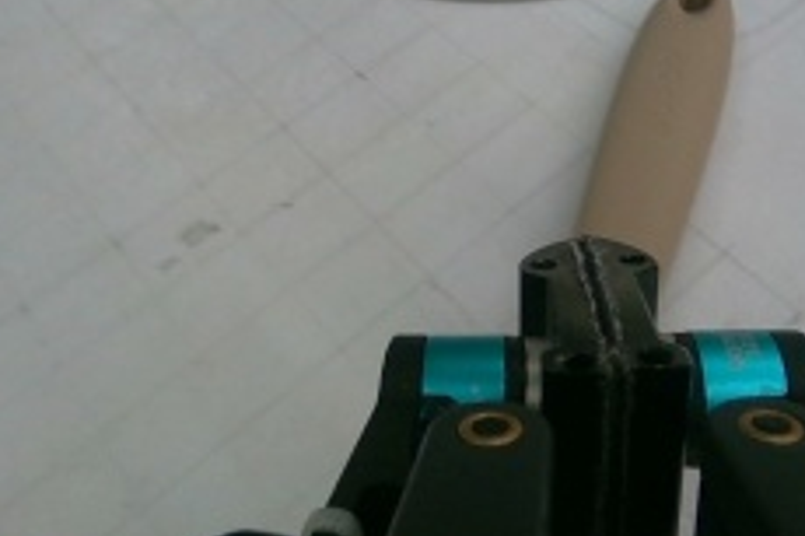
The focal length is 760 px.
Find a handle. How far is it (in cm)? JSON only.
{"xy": [677, 71], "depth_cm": 17.0}
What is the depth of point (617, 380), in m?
0.075
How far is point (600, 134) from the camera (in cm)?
17.2
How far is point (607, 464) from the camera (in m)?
0.075
